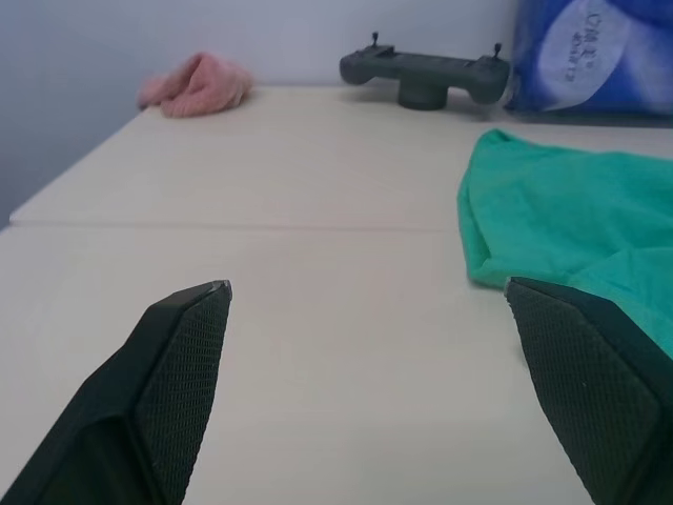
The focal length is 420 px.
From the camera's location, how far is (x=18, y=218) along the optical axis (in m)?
0.318

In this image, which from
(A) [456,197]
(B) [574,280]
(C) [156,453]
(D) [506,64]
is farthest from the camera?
(D) [506,64]

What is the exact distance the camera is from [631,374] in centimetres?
6.2

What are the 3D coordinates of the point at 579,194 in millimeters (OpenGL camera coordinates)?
(150, 37, -255)

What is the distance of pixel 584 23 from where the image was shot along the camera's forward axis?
0.438m

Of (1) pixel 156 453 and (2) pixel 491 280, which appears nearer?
(1) pixel 156 453

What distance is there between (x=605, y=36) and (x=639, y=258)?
1.149 feet

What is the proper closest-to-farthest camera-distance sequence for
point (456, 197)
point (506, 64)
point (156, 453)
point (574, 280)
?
point (156, 453), point (574, 280), point (456, 197), point (506, 64)

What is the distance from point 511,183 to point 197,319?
10.59 inches

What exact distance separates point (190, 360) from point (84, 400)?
0.019 meters

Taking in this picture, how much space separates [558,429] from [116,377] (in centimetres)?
7.9

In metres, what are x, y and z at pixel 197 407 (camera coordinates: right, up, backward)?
(-0.027, -0.029, -0.078)

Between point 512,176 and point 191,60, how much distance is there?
0.415 meters

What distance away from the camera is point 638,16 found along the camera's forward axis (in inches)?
16.86

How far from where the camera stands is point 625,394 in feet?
0.206

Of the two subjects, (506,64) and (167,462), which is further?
(506,64)

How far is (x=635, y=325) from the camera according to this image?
0.233 feet

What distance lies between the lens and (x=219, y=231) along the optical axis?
29.1 centimetres

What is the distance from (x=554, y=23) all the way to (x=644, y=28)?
88mm

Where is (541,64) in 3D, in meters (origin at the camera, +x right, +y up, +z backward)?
(0.226, 0.211, -0.454)

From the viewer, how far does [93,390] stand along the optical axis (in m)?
0.062

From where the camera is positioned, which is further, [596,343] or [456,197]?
[456,197]

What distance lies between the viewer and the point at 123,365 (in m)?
0.065
